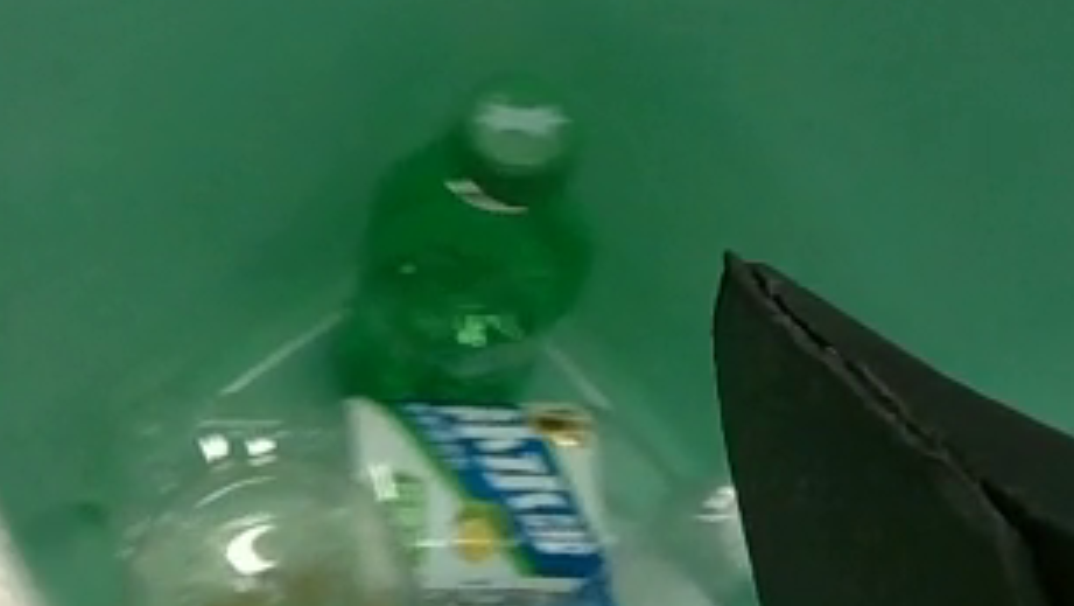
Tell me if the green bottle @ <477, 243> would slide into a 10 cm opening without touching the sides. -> yes
